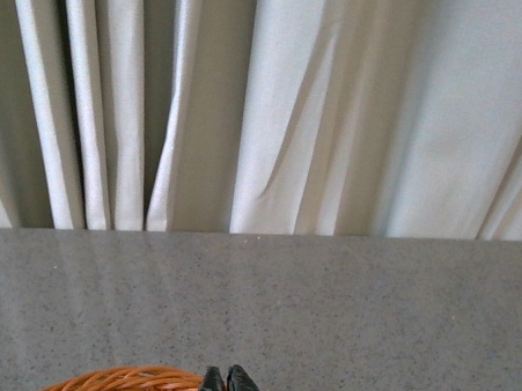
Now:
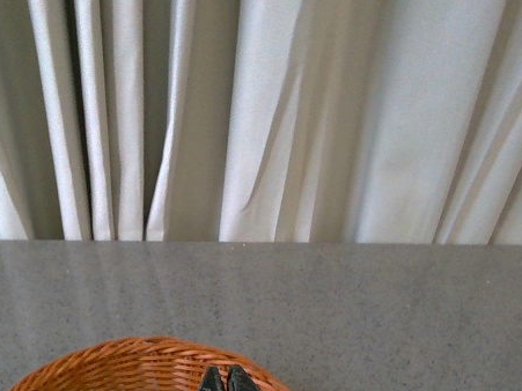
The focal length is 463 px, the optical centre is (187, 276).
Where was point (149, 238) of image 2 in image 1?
[150, 228]
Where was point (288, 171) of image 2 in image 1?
[314, 154]
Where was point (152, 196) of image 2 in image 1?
[153, 182]
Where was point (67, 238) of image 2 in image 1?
[57, 227]
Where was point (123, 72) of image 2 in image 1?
[119, 31]
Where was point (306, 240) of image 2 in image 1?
[330, 232]
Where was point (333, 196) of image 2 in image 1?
[364, 183]
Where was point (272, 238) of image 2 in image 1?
[291, 230]
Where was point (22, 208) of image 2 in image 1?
[5, 192]
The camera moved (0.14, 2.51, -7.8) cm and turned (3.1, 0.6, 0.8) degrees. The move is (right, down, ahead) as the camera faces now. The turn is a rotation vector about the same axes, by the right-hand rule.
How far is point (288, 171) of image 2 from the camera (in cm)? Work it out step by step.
In image 1: (314, 154)
Lens distortion: small
With the camera's turn undone = (314, 154) rotated by (-3.1, -0.6, -0.8) degrees = (306, 179)
Disparity in x = 306 - 288 = 18 px
Pixels from centre = 306 - 187 = 119 px
Depth = (focal length * move right - pixels from centre * move ahead) / disparity = (463 * 0.14 - 119 * (-7.8)) / 18 = (64.82 - (-928.2)) / 18 = 993.02 / 18 = 55.2 cm
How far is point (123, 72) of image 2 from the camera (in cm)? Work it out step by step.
In image 1: (119, 31)
Lens distortion: small
With the camera's turn undone = (119, 31) rotated by (-3.1, -0.6, -0.8) degrees = (113, 63)
Disparity in x = 113 - 123 = -10 px
Pixels from centre = 113 - 187 = -74 px
Depth = (focal length * move right - pixels from centre * move ahead) / disparity = (463 * 0.14 - (-74) * (-7.8)) / (-10) = (64.82 - 577.2) / (-10) = -512.38 / (-10) = 51.2 cm
